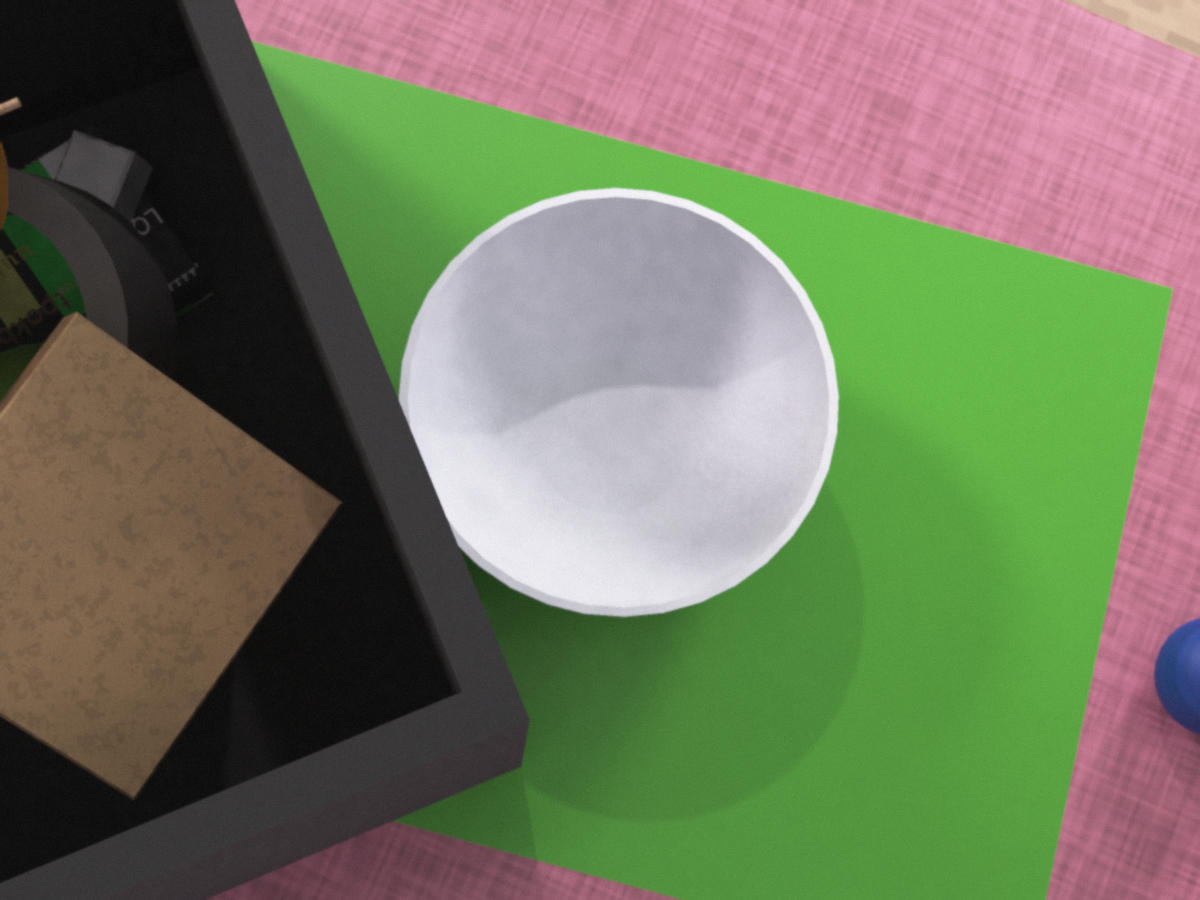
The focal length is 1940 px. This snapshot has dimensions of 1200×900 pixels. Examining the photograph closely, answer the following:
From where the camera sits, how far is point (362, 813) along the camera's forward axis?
559 mm

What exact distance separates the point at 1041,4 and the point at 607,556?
0.279m

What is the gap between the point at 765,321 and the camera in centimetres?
68.7

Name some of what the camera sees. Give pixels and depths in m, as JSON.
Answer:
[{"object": "block", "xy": [105, 172], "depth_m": 0.663}]

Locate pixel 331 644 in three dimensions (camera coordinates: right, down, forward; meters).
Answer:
(-0.095, 0.069, 0.687)

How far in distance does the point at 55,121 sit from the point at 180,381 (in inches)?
4.39

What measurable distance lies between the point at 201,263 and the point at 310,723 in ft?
0.571

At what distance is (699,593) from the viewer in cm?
63.8

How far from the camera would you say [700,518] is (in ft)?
2.282

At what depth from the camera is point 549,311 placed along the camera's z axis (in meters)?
0.705

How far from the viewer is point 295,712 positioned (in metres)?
0.682

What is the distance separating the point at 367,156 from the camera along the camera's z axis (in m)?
0.729

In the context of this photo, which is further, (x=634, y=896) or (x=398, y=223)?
(x=398, y=223)

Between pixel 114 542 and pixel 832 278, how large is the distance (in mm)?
311

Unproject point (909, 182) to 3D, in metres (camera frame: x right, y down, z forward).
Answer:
(0.118, -0.102, 0.738)

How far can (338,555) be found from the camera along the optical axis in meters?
0.694

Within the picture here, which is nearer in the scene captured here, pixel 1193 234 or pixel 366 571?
pixel 366 571
